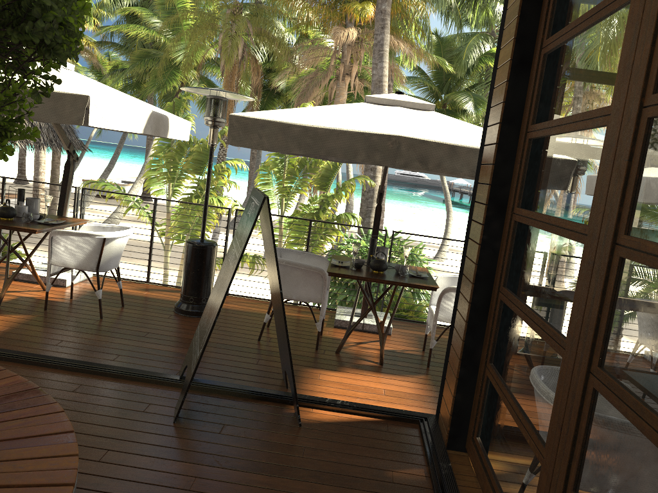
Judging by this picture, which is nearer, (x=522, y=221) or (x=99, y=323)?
(x=522, y=221)

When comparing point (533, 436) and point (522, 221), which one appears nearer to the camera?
point (533, 436)

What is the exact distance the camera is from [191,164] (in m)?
10.7

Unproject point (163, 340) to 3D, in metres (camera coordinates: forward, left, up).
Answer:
(4.72, 1.37, -0.87)

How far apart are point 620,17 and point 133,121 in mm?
3803

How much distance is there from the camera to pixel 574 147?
2.43 metres

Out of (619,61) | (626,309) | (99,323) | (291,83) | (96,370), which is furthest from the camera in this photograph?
(291,83)

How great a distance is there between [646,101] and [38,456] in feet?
7.59

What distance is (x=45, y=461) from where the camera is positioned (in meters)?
1.89

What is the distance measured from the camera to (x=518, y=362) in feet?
9.06

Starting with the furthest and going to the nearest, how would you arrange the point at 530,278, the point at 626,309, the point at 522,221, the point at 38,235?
the point at 38,235
the point at 522,221
the point at 530,278
the point at 626,309

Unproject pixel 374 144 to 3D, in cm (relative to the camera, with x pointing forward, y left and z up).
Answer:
(389, -31, 63)

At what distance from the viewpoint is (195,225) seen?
36.1 feet

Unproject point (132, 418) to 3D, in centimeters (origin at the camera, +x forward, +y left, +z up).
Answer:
(334, 116, -107)

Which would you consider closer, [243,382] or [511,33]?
[511,33]

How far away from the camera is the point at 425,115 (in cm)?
458

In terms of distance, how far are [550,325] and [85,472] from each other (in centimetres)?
227

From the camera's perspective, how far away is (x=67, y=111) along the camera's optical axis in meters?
3.99

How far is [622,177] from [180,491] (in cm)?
234

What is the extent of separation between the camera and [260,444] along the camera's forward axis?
3242mm

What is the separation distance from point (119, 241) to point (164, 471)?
2.74 meters

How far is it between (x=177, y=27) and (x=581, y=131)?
2924cm

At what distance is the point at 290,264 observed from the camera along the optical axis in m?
4.84
